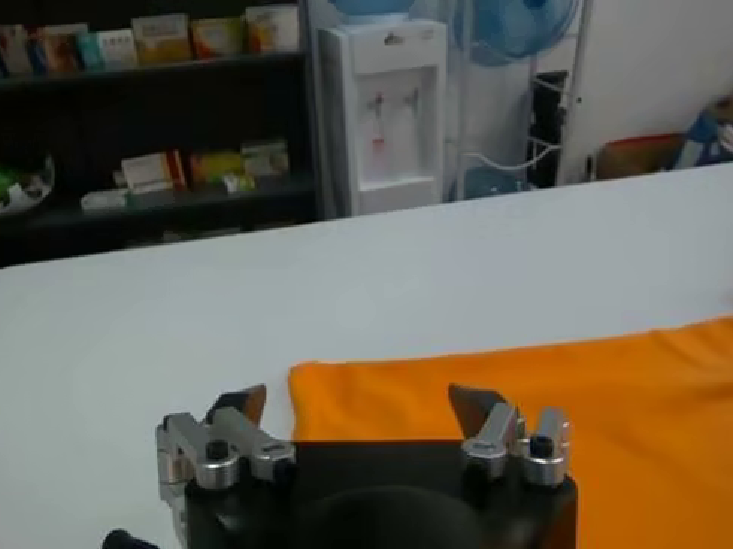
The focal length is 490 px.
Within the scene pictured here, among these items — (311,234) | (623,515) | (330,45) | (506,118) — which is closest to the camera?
(623,515)

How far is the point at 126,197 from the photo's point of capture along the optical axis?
4.807 feet

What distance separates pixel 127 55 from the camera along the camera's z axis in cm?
136.3

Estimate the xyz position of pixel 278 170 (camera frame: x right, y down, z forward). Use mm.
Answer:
(-292, -341, 1605)

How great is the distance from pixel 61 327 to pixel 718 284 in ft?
1.62

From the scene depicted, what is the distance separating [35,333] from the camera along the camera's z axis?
360 mm

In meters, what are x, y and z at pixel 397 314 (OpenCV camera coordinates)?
(0.022, 0.029, 0.359)

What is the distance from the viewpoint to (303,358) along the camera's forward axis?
1.061 feet

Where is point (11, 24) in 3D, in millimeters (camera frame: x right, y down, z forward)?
(-1005, -706, 1325)

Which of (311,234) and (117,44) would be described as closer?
(311,234)

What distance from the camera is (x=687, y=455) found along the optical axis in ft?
0.81

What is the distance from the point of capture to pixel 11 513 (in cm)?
23.3

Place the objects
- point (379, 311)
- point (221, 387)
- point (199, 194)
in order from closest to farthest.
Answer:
1. point (221, 387)
2. point (379, 311)
3. point (199, 194)

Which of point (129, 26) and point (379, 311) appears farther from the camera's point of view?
point (129, 26)

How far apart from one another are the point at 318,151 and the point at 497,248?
46.90 inches

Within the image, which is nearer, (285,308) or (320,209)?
(285,308)

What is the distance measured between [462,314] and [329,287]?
4.24 inches

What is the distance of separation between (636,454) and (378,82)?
1.23 metres

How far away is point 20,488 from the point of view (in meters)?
0.24

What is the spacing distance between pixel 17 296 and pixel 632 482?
47.0 cm

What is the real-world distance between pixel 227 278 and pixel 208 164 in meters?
1.27

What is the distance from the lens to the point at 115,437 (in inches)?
10.71

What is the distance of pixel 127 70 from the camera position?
4.153ft
